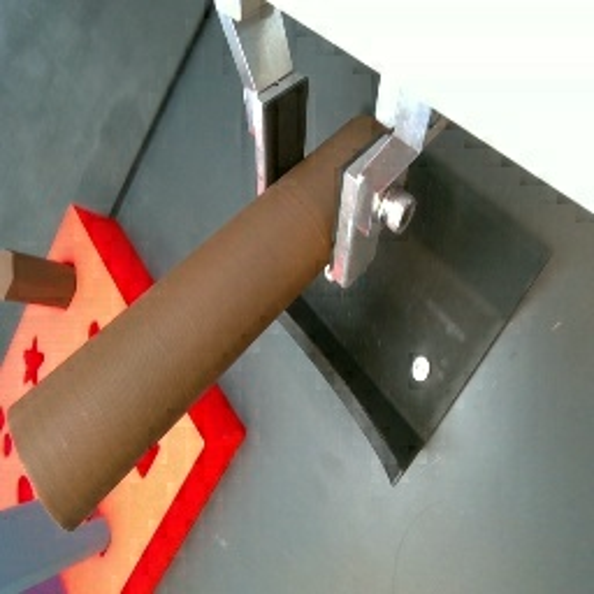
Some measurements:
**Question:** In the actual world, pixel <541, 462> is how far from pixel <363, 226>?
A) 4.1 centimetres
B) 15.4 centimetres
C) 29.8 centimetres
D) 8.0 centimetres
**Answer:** B

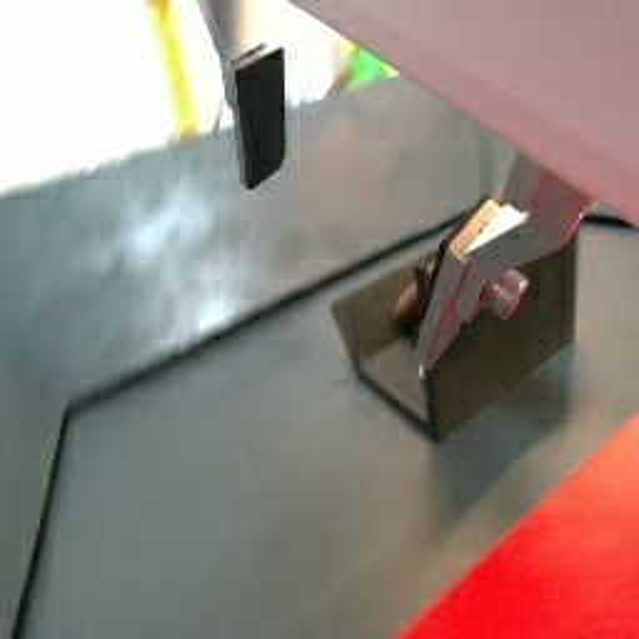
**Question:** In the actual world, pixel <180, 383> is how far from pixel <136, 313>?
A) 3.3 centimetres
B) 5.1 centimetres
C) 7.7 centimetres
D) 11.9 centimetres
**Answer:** C

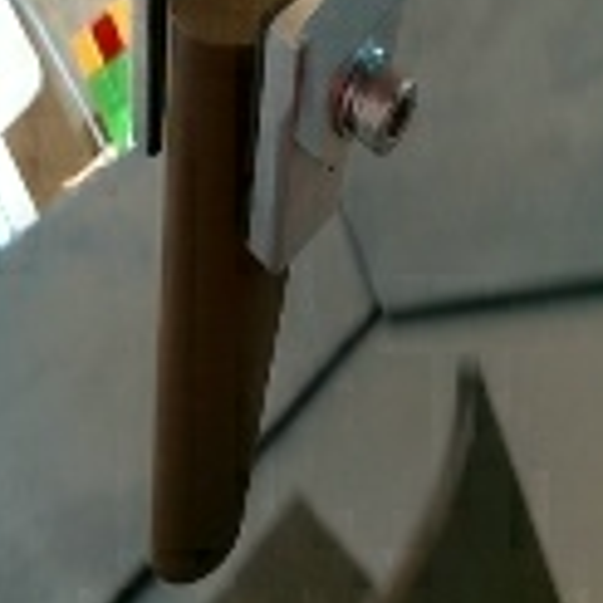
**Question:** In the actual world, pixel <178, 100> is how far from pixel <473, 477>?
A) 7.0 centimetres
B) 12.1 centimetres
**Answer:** B

